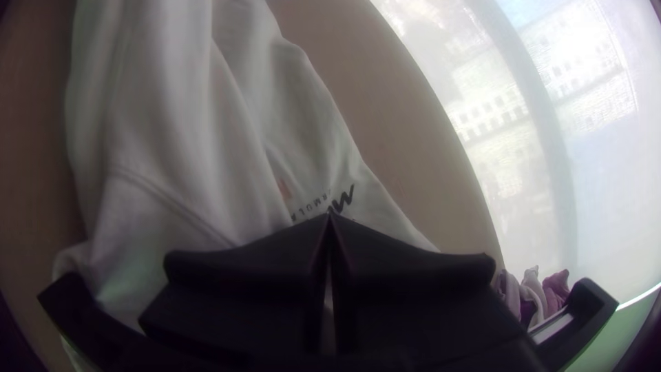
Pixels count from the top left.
shallower of the point at (x=503, y=171) and the point at (x=381, y=142)	the point at (x=381, y=142)
the point at (x=430, y=152) distance to camera	9.5 inches
the point at (x=452, y=58) depth value	14.9 inches
camera depth of the point at (x=403, y=197)	7.5 inches
